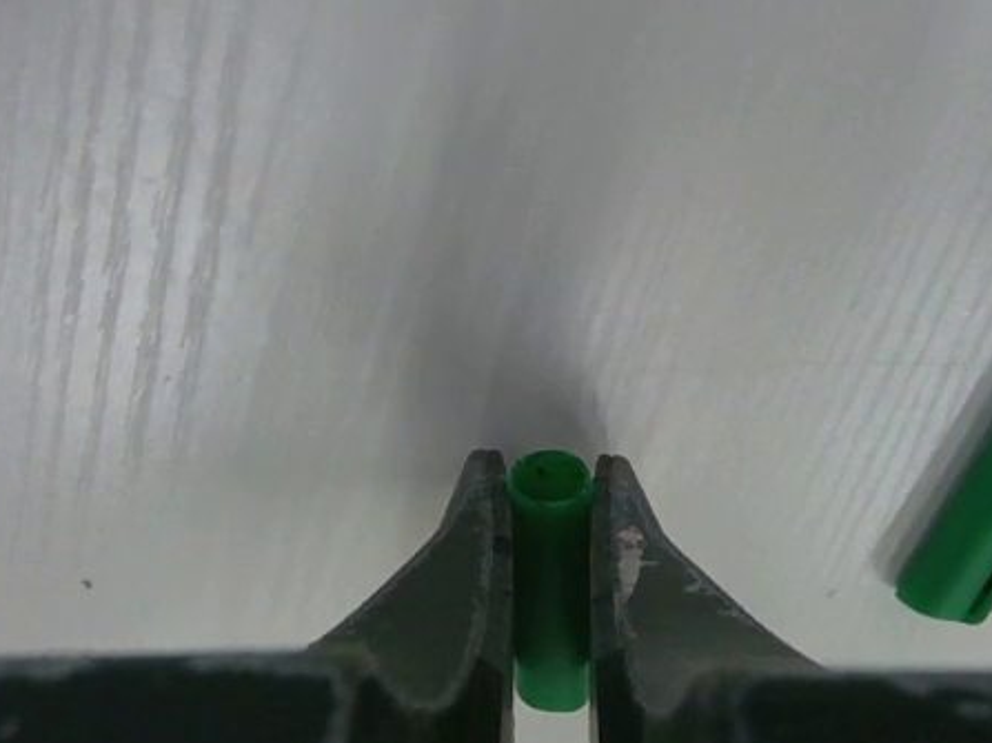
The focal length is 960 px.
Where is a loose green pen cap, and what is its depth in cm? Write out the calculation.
Location: (551, 584)
Opposite edges: (550, 451), (550, 710)
Apparent size = 710 - 451 = 259 px
Real size: about 3.7 cm
Depth = focal length * real size / apparent size = 960 * 3.7 / 259 = 13.7 cm
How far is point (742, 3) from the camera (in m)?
0.134
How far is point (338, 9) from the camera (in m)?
0.127
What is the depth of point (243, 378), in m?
0.142
